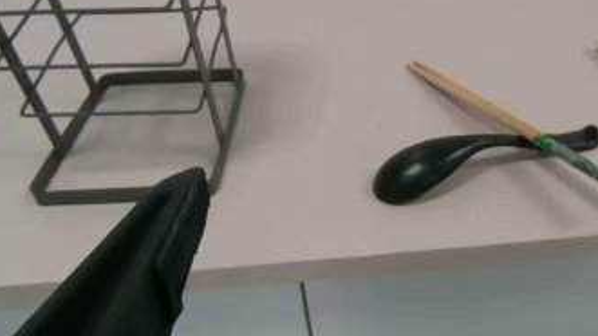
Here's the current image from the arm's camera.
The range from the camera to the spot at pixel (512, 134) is 38 cm.
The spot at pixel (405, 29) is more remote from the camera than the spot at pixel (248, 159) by 14 cm.
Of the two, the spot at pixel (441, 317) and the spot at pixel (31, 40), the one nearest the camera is the spot at pixel (441, 317).
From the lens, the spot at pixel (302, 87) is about 50 cm away.
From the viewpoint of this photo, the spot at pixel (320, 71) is 52 cm away.
